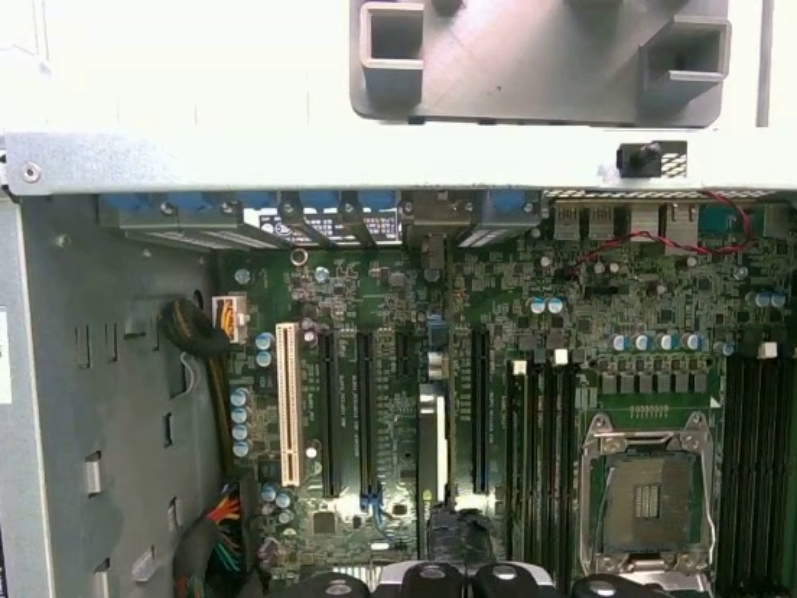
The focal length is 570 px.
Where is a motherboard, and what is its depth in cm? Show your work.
Pixel: (558, 379)
Edge pixels: (230, 370), (793, 413)
Apparent span = sqrt((793 - 230)^2 + (413 - 370)^2) = 565 px
Physical span ≈ 31.4 cm
Distance from the camera = focal length * physical span / apparent span = 570 * 31.4 / 565 = 31.7 cm
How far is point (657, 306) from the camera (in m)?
0.31
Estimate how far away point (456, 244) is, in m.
0.29
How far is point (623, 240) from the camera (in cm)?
27.9
